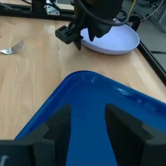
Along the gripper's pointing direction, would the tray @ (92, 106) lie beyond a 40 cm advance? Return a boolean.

false

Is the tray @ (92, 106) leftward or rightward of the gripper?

right

